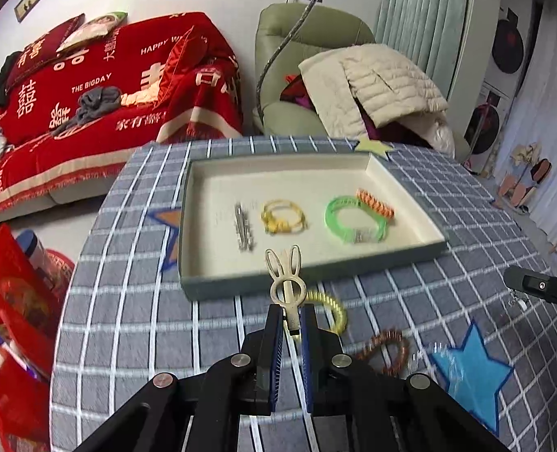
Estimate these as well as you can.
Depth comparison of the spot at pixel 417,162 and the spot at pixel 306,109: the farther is the spot at pixel 306,109.
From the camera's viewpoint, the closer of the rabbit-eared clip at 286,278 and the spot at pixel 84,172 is the rabbit-eared clip at 286,278.
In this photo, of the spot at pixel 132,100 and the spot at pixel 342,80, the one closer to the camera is the spot at pixel 342,80.
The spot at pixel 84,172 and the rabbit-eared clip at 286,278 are 46 in apart.
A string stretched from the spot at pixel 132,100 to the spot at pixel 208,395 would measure 57 in.
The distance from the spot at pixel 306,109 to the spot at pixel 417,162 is 19 in.
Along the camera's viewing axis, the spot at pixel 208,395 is 2 in out.
